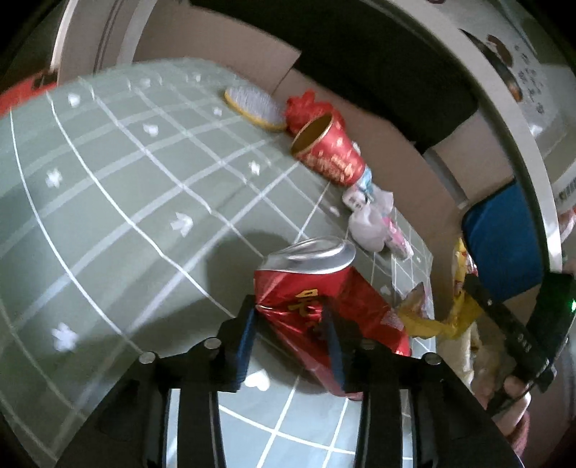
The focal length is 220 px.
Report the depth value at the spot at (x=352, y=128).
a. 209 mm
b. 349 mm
b. 349 mm
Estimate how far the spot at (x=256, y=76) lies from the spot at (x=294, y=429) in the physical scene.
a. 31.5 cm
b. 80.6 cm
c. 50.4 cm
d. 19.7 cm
c. 50.4 cm
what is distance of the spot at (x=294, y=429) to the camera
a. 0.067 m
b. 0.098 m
b. 0.098 m
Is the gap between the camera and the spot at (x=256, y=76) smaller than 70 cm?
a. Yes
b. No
a. Yes
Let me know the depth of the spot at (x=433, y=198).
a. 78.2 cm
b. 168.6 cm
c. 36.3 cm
c. 36.3 cm
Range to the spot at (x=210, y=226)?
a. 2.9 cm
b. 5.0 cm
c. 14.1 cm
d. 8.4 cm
c. 14.1 cm
